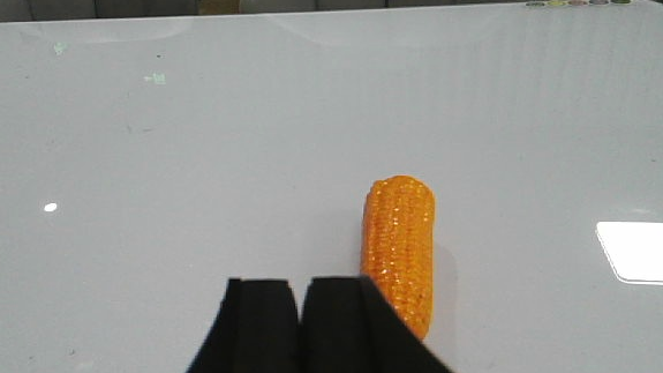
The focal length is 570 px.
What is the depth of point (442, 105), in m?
0.563
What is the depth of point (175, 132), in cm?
55.5
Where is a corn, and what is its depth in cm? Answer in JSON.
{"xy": [399, 251], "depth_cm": 31.9}
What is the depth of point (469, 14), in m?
0.805
